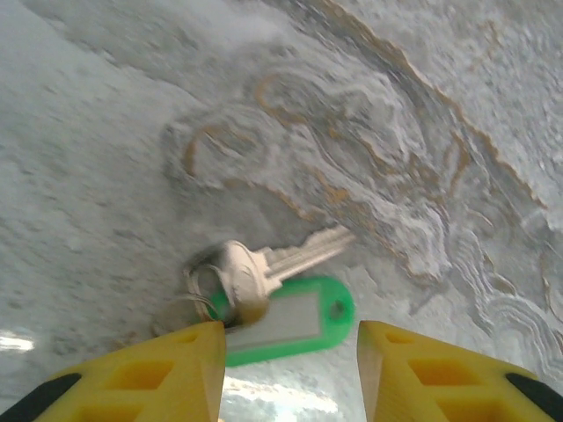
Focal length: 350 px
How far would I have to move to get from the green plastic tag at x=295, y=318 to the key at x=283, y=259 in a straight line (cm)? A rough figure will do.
2
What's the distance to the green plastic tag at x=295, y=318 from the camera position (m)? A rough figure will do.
0.10
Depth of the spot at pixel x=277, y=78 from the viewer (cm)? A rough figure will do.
10
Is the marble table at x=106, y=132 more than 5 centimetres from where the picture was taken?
Yes
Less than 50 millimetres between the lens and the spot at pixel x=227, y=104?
No
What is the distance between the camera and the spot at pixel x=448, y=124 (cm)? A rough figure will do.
12
